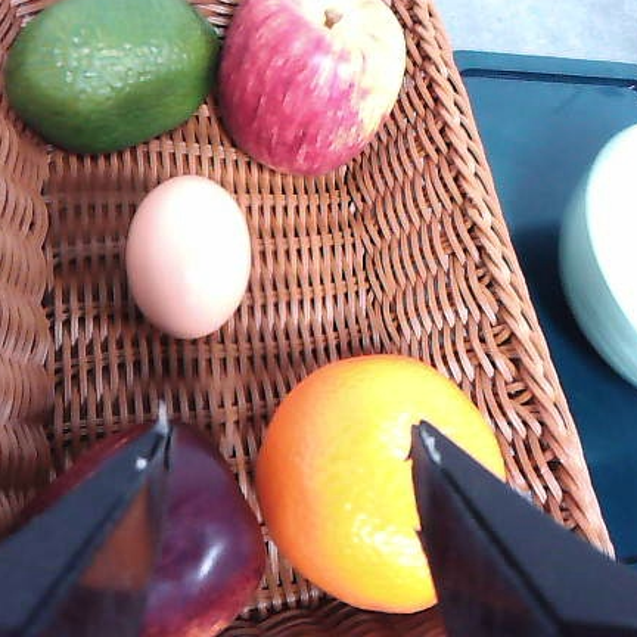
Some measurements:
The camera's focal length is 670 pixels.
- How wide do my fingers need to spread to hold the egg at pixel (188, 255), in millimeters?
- roughly 43 mm
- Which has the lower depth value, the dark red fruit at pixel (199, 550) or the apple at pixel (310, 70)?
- The dark red fruit is closer.
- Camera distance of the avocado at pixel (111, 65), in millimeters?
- Its depth is about 230 mm.
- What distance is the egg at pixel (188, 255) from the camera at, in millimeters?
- 221 mm, roughly.
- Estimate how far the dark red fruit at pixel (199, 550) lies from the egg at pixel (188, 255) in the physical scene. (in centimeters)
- Looks like 9.2 cm.
